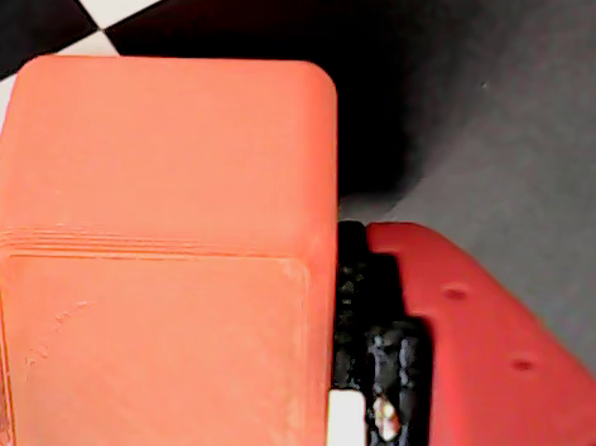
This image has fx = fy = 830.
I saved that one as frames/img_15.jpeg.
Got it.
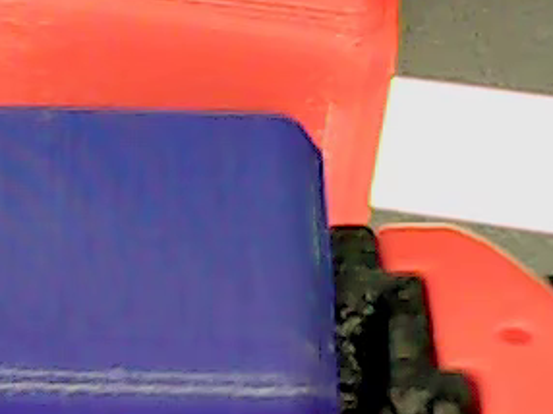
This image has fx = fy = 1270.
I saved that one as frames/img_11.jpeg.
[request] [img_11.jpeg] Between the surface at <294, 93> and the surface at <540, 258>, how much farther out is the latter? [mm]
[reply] 56 mm.
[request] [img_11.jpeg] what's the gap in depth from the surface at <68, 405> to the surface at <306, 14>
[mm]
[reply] 57 mm.
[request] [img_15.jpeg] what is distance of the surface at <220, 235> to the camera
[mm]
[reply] 105 mm.
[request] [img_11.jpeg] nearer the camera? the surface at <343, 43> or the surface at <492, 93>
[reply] The surface at <343, 43>.
